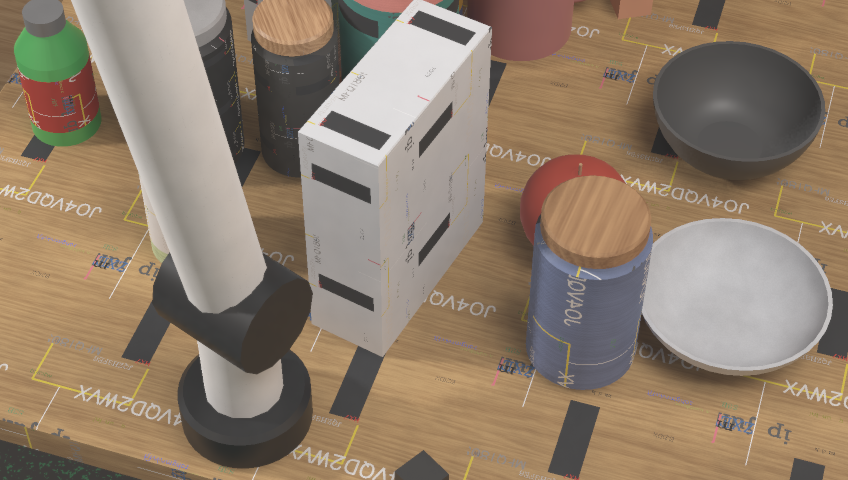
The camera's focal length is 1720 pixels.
Quick one: depth of the spot at pixel x=819, y=184? Answer: Approx. 4 feet
How long would a straight line from the jar at pixel x=291, y=73 to the spot at pixel x=556, y=457 be? Answer: Approx. 1 foot
distance the bowl at pixel x=735, y=296 and the box at pixel x=395, y=174 Answer: Approx. 1 foot
How far is the jar at pixel x=291, y=73 from me, looking through this camera? Answer: Approx. 4 feet
farther from camera: the spot at pixel x=612, y=130 than the box at pixel x=395, y=174? True or false? Answer: True
Range to the spot at pixel x=464, y=441? Answer: Approx. 4 feet
